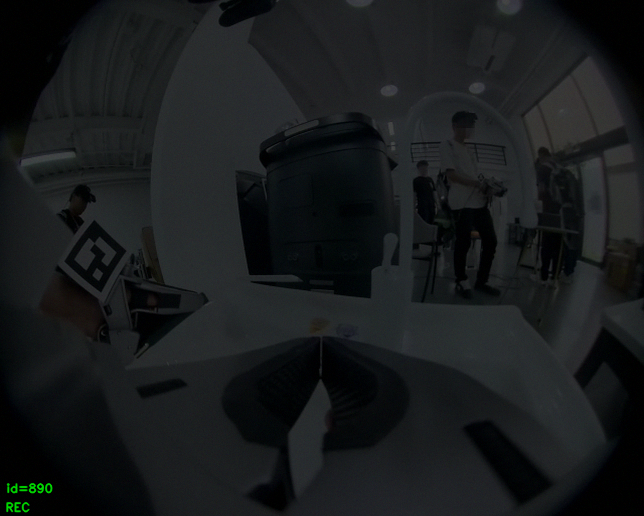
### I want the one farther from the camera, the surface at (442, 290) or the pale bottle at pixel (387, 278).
the surface at (442, 290)

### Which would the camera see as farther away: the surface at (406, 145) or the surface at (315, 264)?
the surface at (315, 264)

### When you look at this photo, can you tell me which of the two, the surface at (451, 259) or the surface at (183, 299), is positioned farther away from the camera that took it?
the surface at (451, 259)

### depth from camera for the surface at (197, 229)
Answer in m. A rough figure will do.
0.34 m

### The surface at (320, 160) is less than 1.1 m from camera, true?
yes

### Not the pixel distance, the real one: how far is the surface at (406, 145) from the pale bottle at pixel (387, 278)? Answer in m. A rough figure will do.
0.16 m

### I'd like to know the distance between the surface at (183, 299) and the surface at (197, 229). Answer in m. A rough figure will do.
0.28 m

